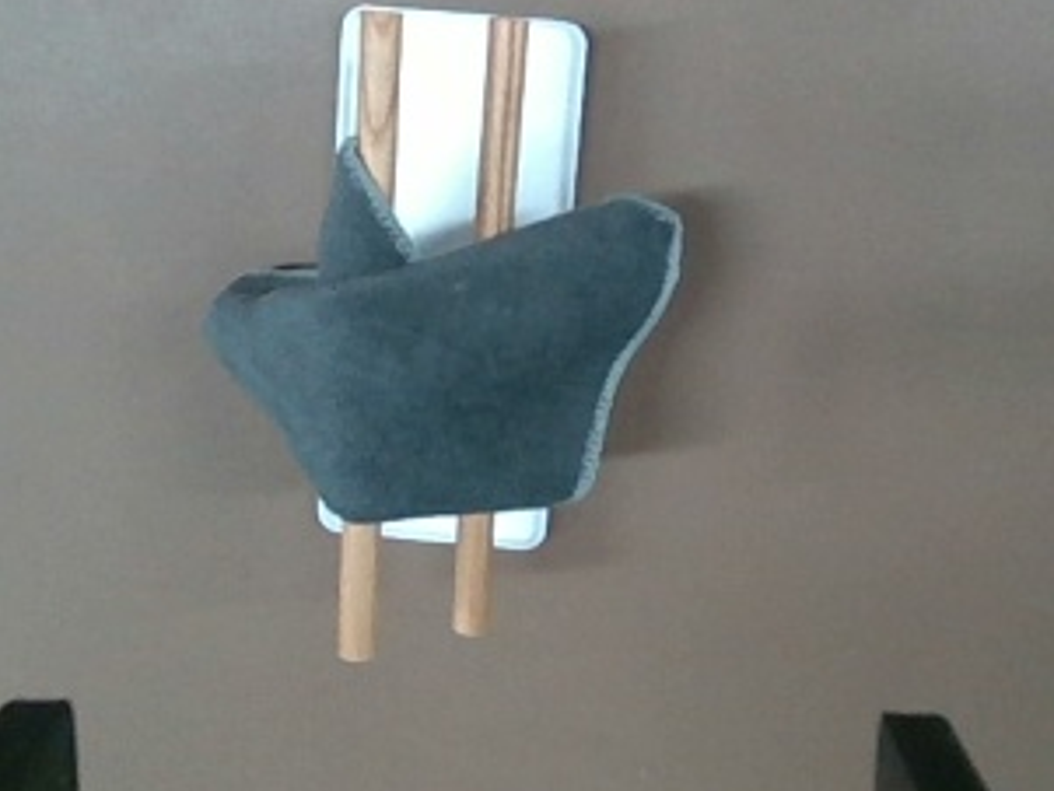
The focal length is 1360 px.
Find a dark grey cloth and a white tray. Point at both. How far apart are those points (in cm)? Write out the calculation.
Dark grey cloth: pixel (449, 383), depth ≈ 47.8 cm
White tray: pixel (449, 43), depth ≈ 55.7 cm
Difference in the image plane ≈ 13.3 cm
Depth difference = 55.7 - 47.8 = 7.9 cm
Distance = √(difference in the image plane² + depth difference²) = √(13.3² + 7.9²) = 15.5 cm
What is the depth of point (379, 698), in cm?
64.8
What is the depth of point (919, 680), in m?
0.637
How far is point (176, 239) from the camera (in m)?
0.611
